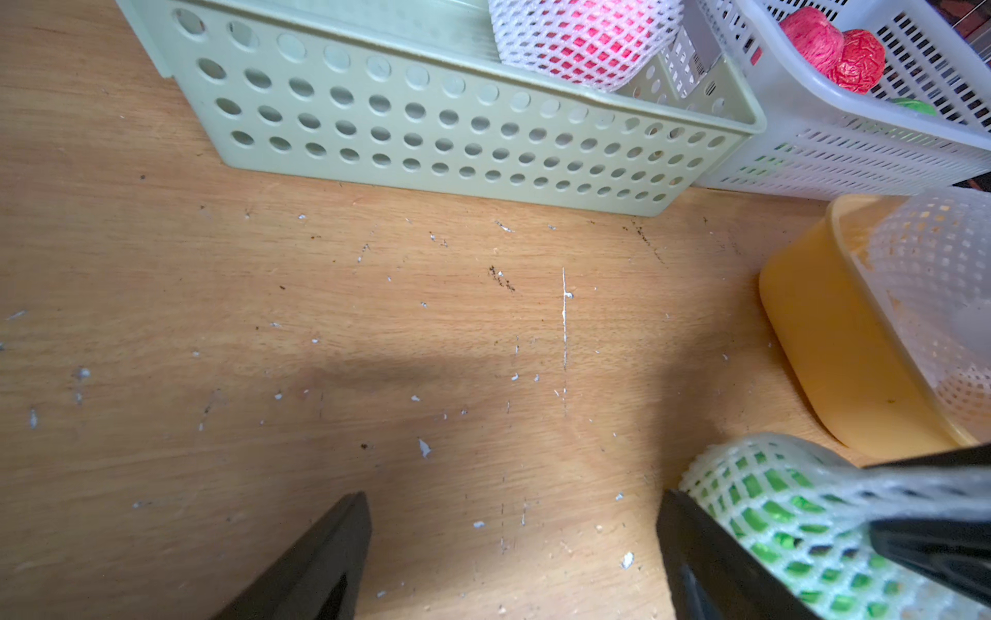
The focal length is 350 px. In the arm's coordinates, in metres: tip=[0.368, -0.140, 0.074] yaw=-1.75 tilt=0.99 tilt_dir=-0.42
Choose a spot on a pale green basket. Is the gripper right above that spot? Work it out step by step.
Pale green basket: at (363, 91)
Going straight down, the gripper lands at: (458, 509)
Offset right in the image ≈ -0.061 m
Offset up in the image ≈ 0.142 m
Image right, in the arm's axes = (cos(yaw), sin(yaw)) = (cos(-1.75), sin(-1.75)) = (-0.178, -0.984)
Image up, in the arm's axes = (-sin(yaw), cos(yaw)) = (0.984, -0.178)
Move = offset right × image right + offset up × image up = -0.061 × (-0.178, -0.984) + 0.142 × (0.984, -0.178) = (0.151, 0.035) m
Goal = tip + move = (0.368, -0.140) + (0.151, 0.035) = (0.519, -0.105) m
Distance to move = √(0.151² + 0.035²) = 0.155 m
Lined up (within 0.02 m)? 0.155 ≥ 0.02, so no
